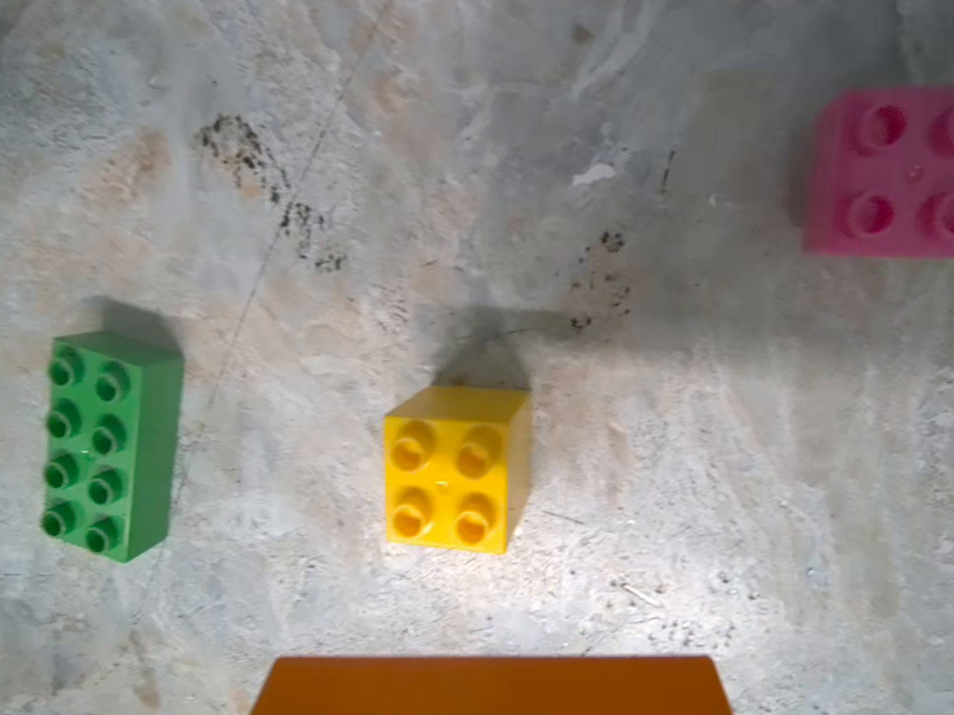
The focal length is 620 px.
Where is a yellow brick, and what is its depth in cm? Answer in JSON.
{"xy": [457, 433], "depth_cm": 15.3}
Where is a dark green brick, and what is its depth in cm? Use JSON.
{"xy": [113, 375], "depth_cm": 18.6}
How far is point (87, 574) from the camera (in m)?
0.230
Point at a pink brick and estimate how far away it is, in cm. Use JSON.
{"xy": [907, 148], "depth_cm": 13.3}
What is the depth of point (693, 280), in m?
0.173
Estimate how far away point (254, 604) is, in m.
0.220
